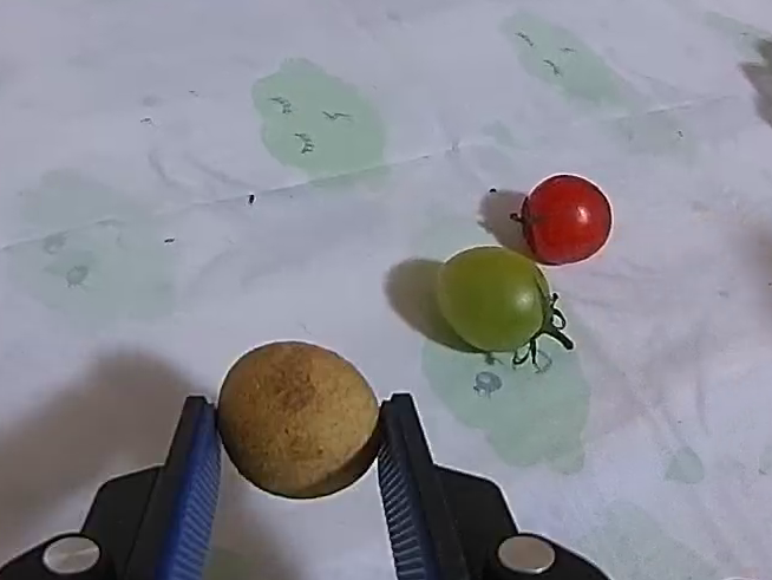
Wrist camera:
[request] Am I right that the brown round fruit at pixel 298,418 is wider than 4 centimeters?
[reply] no
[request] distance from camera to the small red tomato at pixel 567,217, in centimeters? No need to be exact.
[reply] 20 centimeters
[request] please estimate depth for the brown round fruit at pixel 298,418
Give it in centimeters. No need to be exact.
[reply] 11 centimeters
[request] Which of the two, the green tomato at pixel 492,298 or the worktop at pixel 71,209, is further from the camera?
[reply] the worktop
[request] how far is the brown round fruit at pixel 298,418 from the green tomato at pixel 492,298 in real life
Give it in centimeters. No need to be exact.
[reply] 9 centimeters
